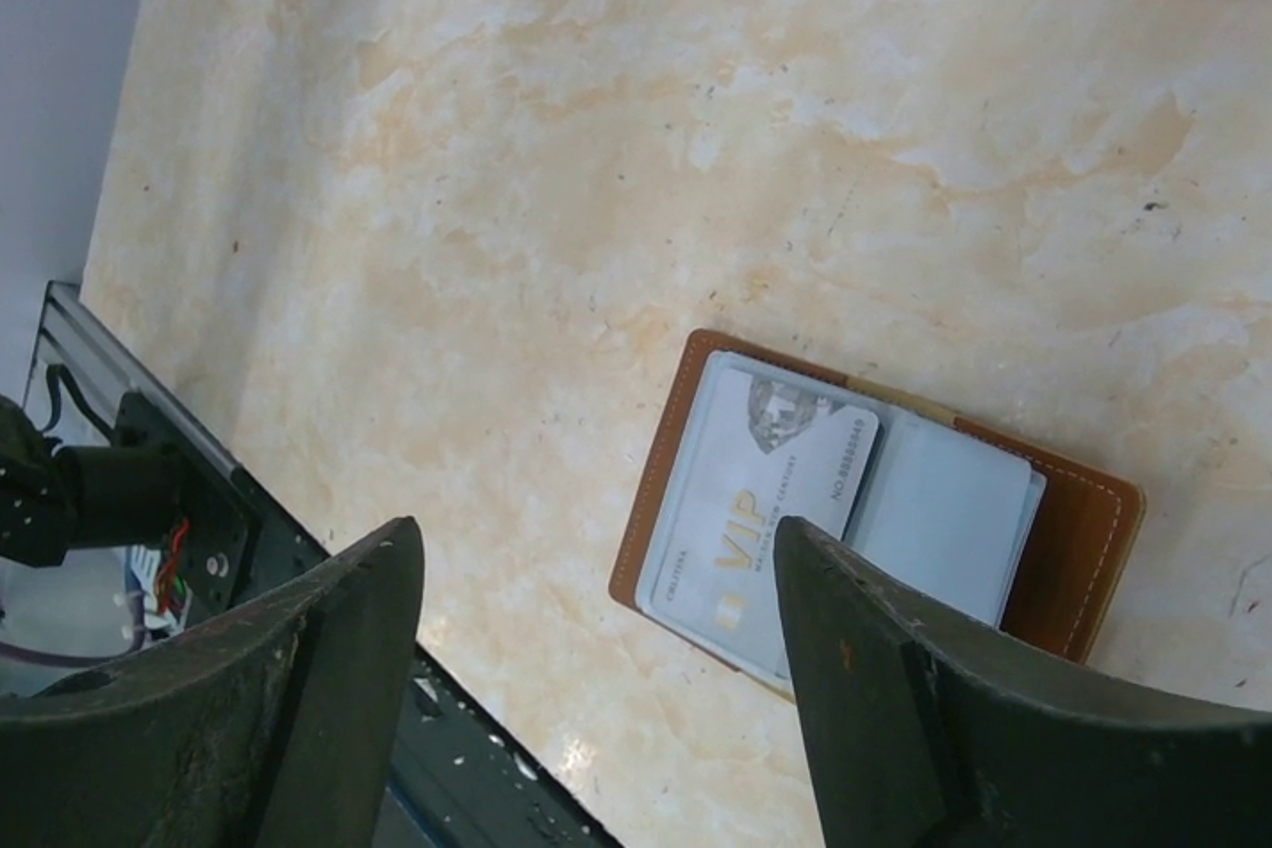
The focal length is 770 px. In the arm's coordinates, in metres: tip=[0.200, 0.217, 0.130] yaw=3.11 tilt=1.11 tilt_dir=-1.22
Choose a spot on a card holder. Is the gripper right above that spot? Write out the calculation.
Card holder: pixel (1089, 518)
Going straight down, the gripper lands at: (830, 523)
Error right in the picture ≈ 0.072 m
Error up in the picture ≈ 0.001 m
Picture right, in the arm's axes = (cos(yaw), sin(yaw)) = (cos(3.11), sin(3.11)) = (-1.000, 0.032)
Picture up, in the arm's axes = (-sin(yaw), cos(yaw)) = (-0.032, -1.000)
Move = error right × picture right + error up × picture up = 0.072 × (-1.000, 0.032) + 0.001 × (-0.032, -1.000) = (-0.072, 0.001) m
Target = tip + move = (0.200, 0.217) + (-0.072, 0.001) = (0.128, 0.218) m
Length of the move = √((-0.072)² + 0.001²) = 0.072 m
Lined up (within 0.02 m)? 0.072 ≥ 0.02, so no
